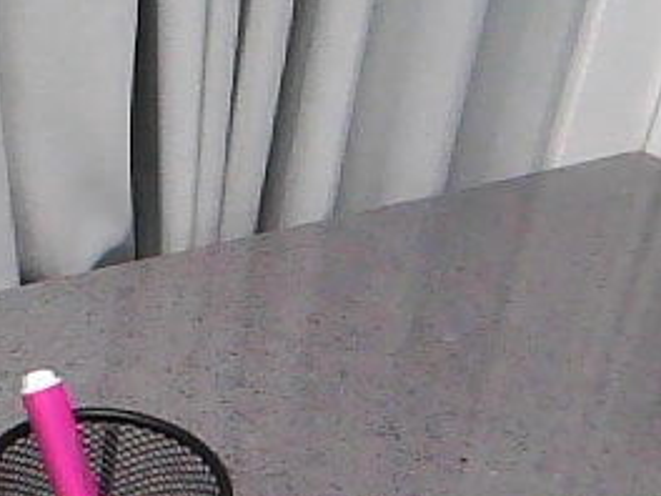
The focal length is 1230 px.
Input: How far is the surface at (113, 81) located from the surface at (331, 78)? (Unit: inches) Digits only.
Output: 6.5
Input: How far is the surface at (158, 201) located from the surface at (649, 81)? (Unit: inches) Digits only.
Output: 18.7
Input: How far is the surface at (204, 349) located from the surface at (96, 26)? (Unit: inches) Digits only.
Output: 7.7
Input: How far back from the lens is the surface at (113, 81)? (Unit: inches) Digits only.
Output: 28.7
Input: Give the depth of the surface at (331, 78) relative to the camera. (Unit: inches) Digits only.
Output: 32.7
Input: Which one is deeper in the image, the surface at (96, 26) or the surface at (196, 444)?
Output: surface at (96, 26)
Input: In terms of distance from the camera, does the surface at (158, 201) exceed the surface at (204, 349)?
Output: Yes
